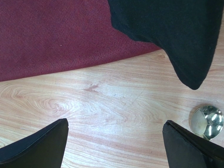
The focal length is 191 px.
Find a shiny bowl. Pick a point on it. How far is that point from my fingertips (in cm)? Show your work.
Where the fingertips would meet: at (114, 124), depth ≈ 14.9 cm
Shiny bowl: at (206, 121), depth ≈ 22.5 cm
Ahead = object depth − fingertip depth = 22.5 − 14.9 = 7.6 cm
Right of the fingertips ≈ 10.9 cm
Down from the fingertips ≈ 0.5 cm
Straight-line distance = √(ahead² + right² + down²) = √(7.6² + 10.9² + 0.5²) = 13.3 cm
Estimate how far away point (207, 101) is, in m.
0.25
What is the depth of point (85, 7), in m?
0.29
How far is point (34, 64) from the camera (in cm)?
31.4
